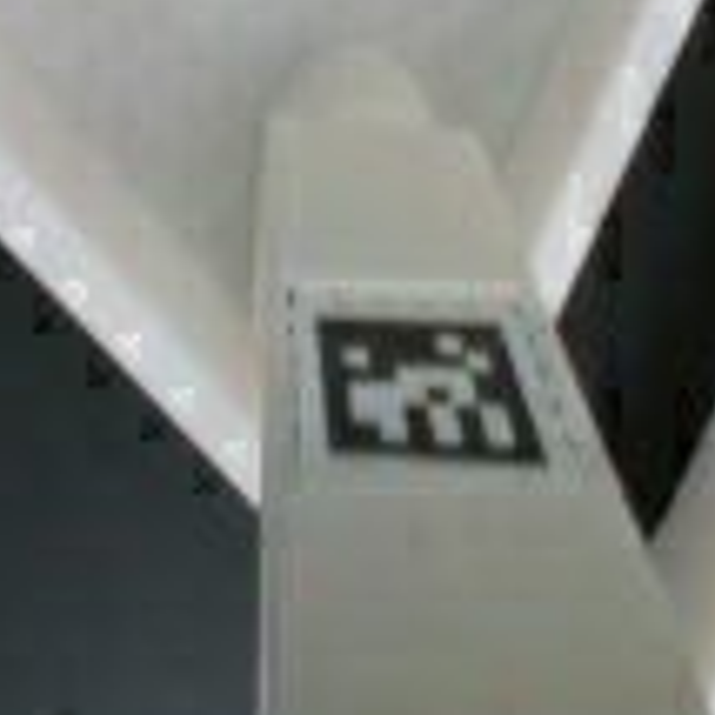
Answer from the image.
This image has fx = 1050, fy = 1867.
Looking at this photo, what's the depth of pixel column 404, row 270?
approx. 122 mm
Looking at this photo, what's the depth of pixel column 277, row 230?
approx. 129 mm
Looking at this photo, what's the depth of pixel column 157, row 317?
approx. 159 mm
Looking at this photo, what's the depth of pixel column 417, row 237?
approx. 129 mm
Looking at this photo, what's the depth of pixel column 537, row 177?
approx. 170 mm
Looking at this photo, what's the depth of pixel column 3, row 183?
approx. 152 mm
